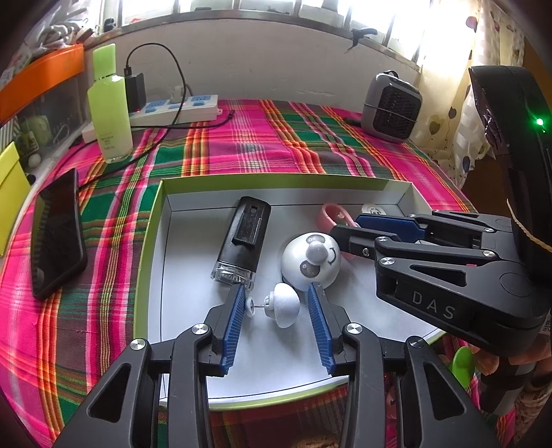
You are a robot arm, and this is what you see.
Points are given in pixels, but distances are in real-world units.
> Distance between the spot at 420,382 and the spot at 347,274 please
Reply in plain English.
I get 4.4 in.
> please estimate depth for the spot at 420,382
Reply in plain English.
It's about 1.6 in away.
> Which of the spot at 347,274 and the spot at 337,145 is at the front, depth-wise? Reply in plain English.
It's the spot at 347,274.
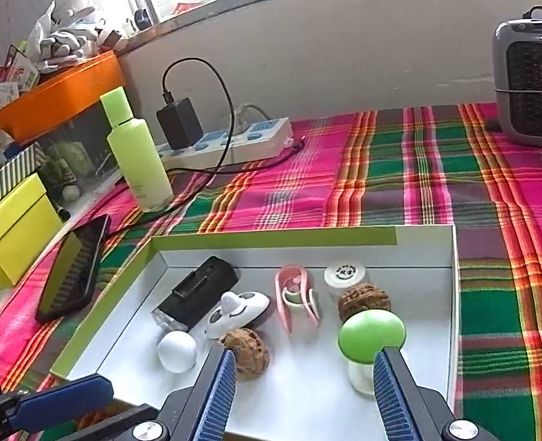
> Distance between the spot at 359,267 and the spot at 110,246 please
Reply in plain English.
I get 11.9 in.
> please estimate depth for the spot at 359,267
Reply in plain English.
It's about 9.1 in away.
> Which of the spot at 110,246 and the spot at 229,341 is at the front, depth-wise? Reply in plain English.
It's the spot at 229,341.
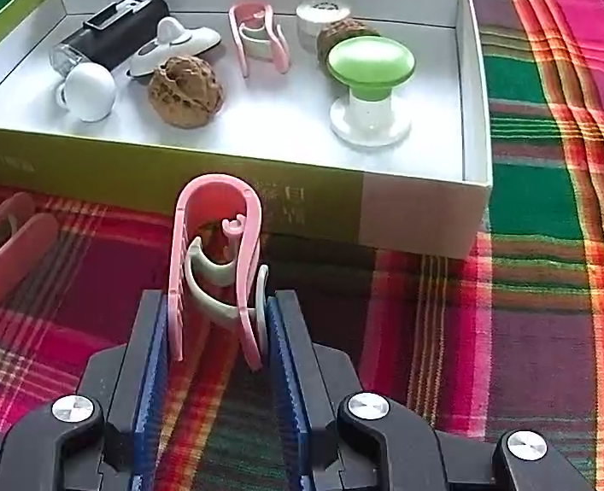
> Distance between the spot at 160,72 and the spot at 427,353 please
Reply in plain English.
I get 5.7 in.
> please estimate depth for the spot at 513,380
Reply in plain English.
It's about 5.7 in away.
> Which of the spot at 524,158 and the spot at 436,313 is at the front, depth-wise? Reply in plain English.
It's the spot at 436,313.
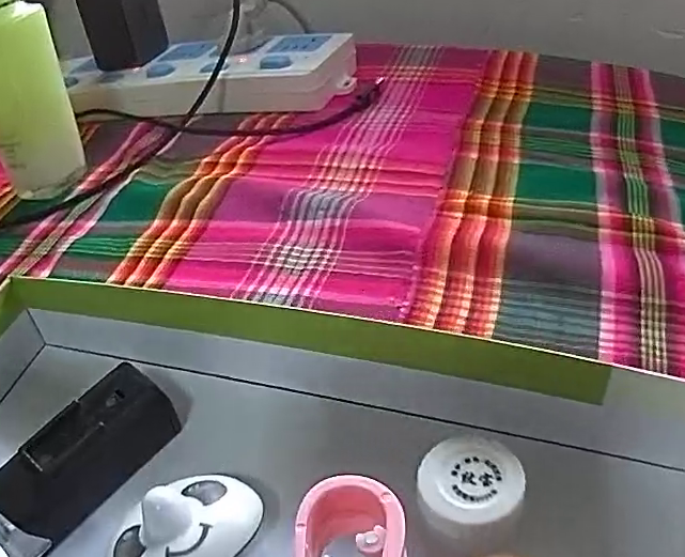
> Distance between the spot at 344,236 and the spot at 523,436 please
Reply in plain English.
I get 4.7 in.
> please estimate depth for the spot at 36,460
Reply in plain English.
It's about 6.6 in away.
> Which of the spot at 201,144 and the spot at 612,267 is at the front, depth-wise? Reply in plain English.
It's the spot at 612,267.
